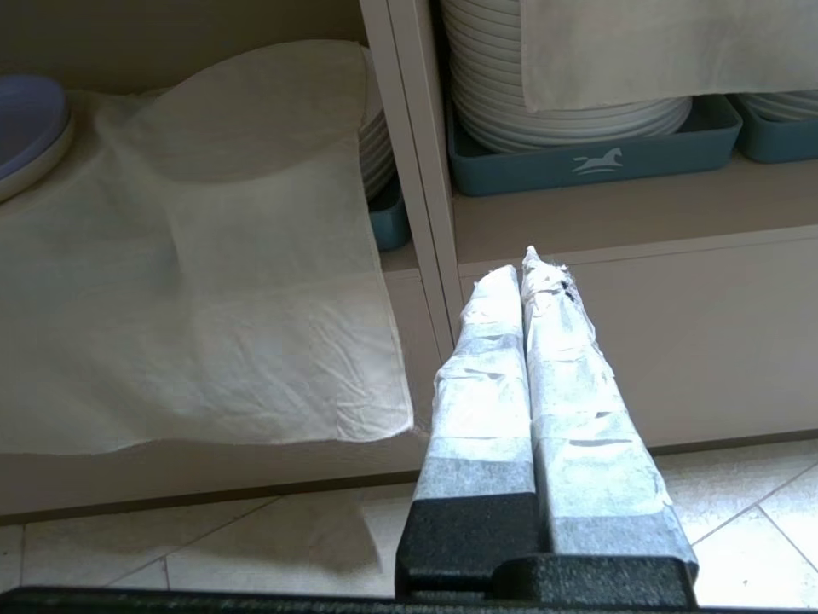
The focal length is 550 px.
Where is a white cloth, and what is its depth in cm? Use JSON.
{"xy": [160, 301], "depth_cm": 43.8}
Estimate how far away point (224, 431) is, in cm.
49.1
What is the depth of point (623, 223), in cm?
46.0
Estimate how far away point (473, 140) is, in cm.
53.2
